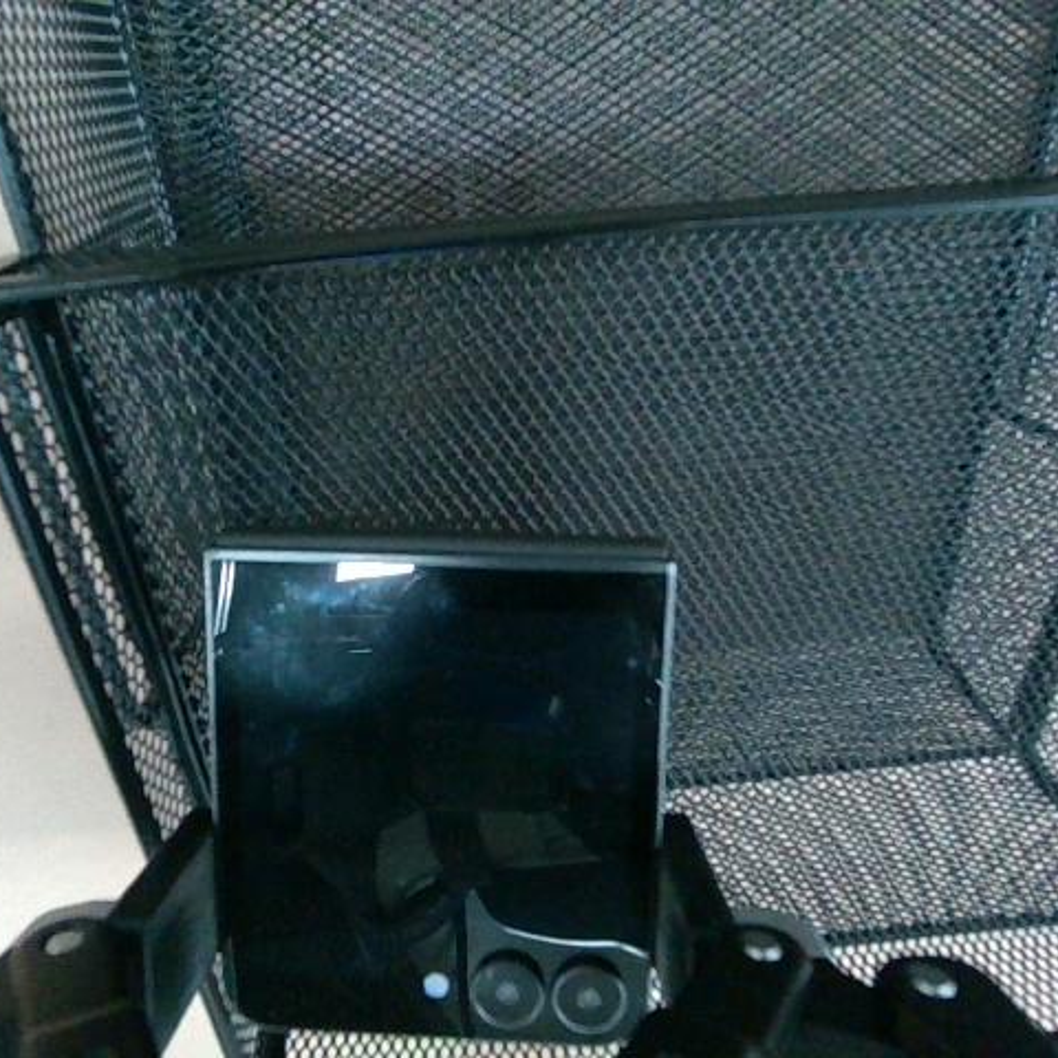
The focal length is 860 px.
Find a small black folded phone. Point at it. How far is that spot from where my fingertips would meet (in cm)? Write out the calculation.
Where the fingertips would meet: pixel (445, 843), depth ~ 16.4 cm
Small black folded phone: pixel (444, 783), depth ~ 13.6 cm
Ahead = object depth - fingertip depth = 13.6 - 16.4 = -2.8 cm
Right of the fingertips ~ 0.2 cm
Down from the fingertips ~ -2.0 cm
Straight-line distance = sqrt(ahead**2 + right**2 + down**2) = sqrt((-2.8)**2 + 0.2**2 + (-2.0)**2) = 3.4 cm
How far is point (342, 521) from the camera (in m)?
0.294
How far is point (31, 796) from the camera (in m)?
0.344
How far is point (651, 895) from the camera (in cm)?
13.6
